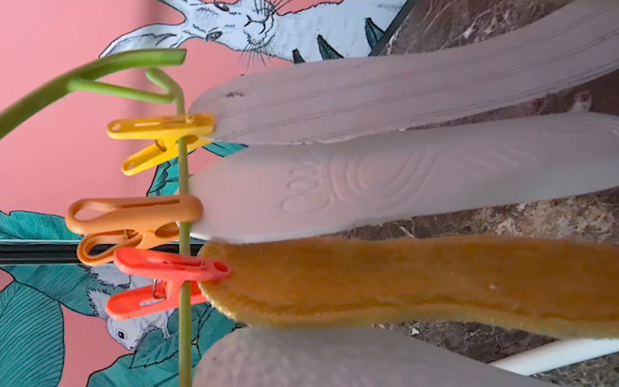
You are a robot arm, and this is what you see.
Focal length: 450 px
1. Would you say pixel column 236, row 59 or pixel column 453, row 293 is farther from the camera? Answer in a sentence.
In this photo, of pixel column 236, row 59 and pixel column 453, row 293, the more distant one is pixel column 236, row 59.
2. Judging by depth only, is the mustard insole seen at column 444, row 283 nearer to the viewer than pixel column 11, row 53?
yes
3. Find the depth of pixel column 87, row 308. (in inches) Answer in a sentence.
In this image, the depth of pixel column 87, row 308 is roughly 30.4 inches.
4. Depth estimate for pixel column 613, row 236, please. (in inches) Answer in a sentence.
Measured from the camera, pixel column 613, row 236 is 12.4 inches away.
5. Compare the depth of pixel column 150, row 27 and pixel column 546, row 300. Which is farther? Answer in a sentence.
Of the two, pixel column 150, row 27 and pixel column 546, row 300, the farther is pixel column 150, row 27.
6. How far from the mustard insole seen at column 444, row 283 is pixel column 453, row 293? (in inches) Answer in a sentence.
Measured point to point, pixel column 453, row 293 and the mustard insole seen at column 444, row 283 are 0.2 inches apart.
